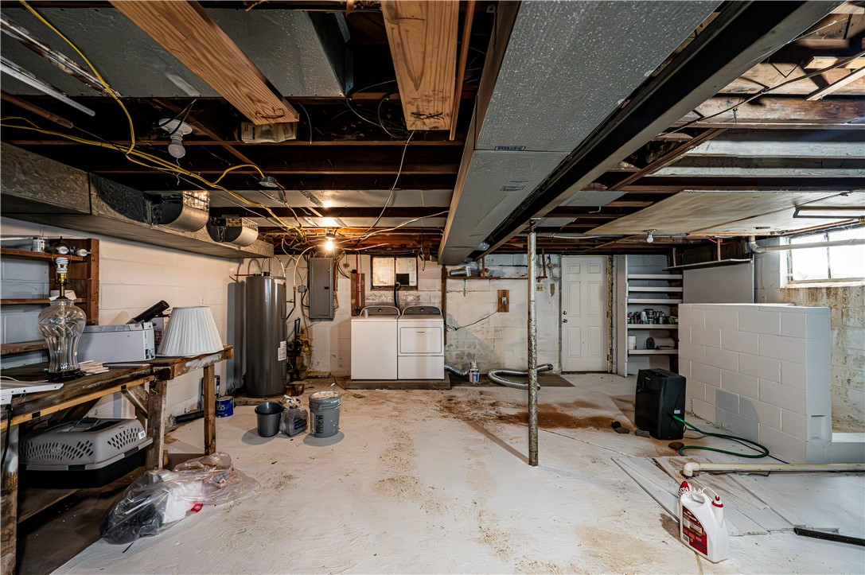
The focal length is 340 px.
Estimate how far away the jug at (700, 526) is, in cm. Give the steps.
Edges: (705, 487), (710, 562)
Actual size ~ 40.4 cm
Size in pixels = sqrt((710 - 705)**2 + (562 - 487)**2) = 75 px
Depth = focal length * actual size / size in pixels = 340 * 40.4 / 75 = 183.1 cm
